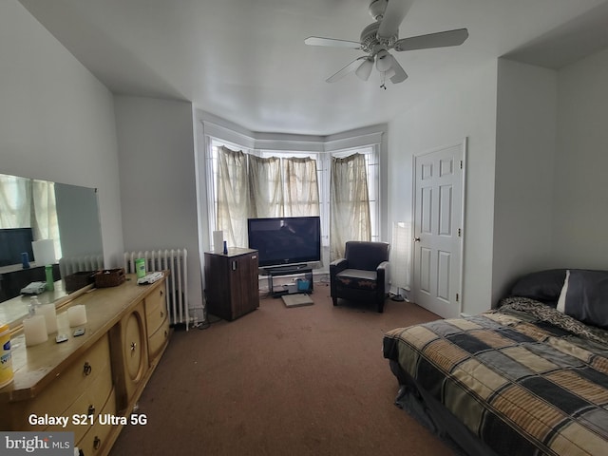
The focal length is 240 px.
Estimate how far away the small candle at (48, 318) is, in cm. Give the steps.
Edge pixels: (42, 304), (55, 332)
True span ≈ 15.7 cm
Span in the image = √((55 - 42)² + (332 - 304)²) = 31 px
Distance from the camera = focal length · true span / span in the image = 240 · 15.7 / 31 = 121.5 cm
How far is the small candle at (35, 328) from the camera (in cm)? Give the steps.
Edge pixels: (33, 315), (37, 344)
True span ≈ 13.6 cm
Span in the image = √((37 - 33)² + (344 - 315)²) = 29 px
Distance from the camera = focal length · true span / span in the image = 240 · 13.6 / 29 = 112.6 cm
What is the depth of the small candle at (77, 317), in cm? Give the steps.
Edge pixels: (77, 305), (77, 326)
True span ≈ 11.9 cm
Span in the image = 326 - 305 = 21 px
Distance from the camera = focal length · true span / span in the image = 240 · 11.9 / 21 = 136.0 cm
